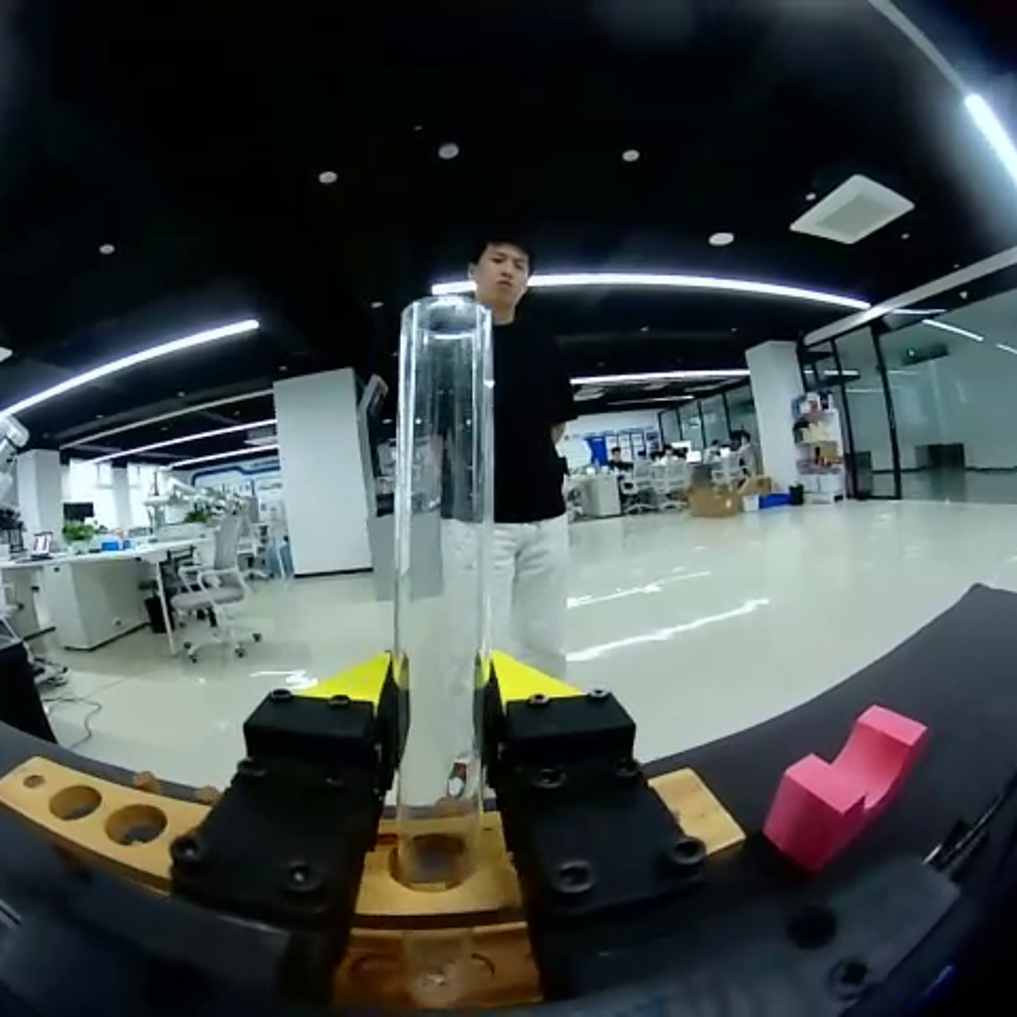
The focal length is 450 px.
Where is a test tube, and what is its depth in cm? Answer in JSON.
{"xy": [445, 498], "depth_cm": 9.1}
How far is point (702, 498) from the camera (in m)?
5.22
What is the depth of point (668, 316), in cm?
457.7
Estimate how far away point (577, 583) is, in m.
3.29
